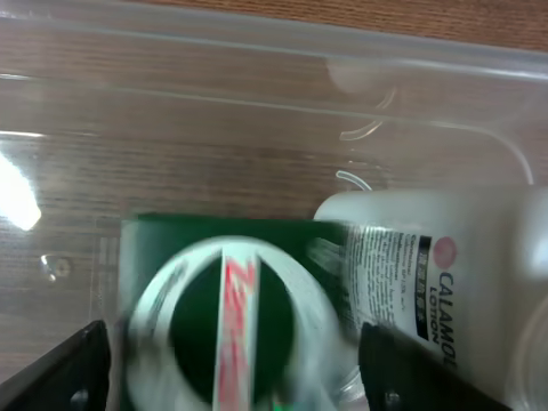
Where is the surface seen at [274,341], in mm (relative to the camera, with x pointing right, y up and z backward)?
(0, -38, -104)

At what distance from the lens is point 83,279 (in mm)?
152

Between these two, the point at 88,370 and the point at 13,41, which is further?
the point at 13,41

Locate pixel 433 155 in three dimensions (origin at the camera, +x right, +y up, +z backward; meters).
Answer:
(0.071, 0.022, -0.172)

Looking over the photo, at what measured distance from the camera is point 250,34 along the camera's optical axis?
159 millimetres

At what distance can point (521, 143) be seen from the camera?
0.178m

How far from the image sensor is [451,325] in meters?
0.077

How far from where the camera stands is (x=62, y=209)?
0.149 metres

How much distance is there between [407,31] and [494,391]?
149 millimetres

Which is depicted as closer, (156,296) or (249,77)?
(156,296)

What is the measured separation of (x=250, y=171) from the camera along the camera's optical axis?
0.527 ft

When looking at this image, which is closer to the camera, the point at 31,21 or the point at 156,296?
the point at 156,296

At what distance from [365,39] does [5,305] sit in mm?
194

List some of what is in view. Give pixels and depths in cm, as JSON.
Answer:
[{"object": "bottle", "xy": [477, 275], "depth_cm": 7.3}, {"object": "green box", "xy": [225, 308], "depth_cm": 10.3}]

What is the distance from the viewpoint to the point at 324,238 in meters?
0.113

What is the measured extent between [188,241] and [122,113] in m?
0.079

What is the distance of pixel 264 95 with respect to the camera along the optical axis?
6.32 inches
